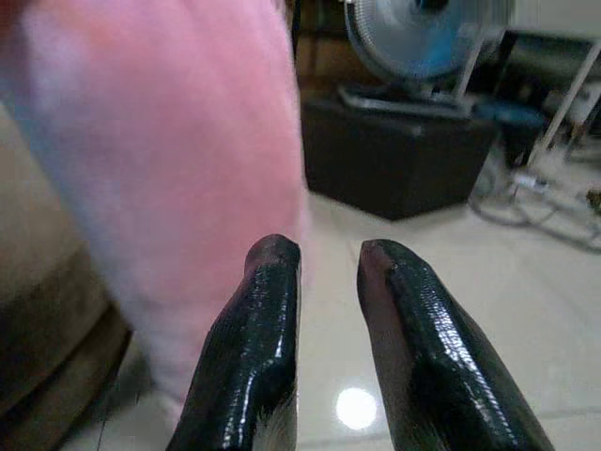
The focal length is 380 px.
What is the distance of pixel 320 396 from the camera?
66.9 centimetres

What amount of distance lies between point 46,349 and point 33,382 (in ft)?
0.13

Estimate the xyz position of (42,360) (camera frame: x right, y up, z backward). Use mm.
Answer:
(-296, -158, -439)

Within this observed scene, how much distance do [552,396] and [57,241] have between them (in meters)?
0.87

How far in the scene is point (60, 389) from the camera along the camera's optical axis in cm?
50.6

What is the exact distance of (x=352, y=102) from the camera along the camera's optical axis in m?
1.02

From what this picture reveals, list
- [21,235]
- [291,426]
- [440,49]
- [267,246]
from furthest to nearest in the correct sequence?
1. [440,49]
2. [21,235]
3. [267,246]
4. [291,426]

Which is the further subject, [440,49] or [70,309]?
[440,49]

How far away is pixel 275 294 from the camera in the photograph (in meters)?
0.07

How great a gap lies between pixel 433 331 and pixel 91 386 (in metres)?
0.67

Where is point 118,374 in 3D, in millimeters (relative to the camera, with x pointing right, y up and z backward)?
(-316, -264, -666)

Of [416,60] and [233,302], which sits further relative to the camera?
[416,60]

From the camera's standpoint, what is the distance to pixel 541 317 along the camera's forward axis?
0.88m

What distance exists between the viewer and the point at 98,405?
2.035 feet

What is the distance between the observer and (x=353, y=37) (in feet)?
3.29

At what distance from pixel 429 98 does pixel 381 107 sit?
0.25m

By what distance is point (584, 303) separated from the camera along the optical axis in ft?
3.04

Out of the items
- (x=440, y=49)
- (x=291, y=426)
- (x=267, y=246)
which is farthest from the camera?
(x=440, y=49)

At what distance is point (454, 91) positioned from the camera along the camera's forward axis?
117.6 centimetres

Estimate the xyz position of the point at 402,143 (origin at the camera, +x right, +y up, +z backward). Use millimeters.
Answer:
(263, 204, -979)

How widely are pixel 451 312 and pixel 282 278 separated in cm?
3.0

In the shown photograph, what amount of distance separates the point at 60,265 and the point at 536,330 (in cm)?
92.2

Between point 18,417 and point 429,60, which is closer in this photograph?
point 18,417
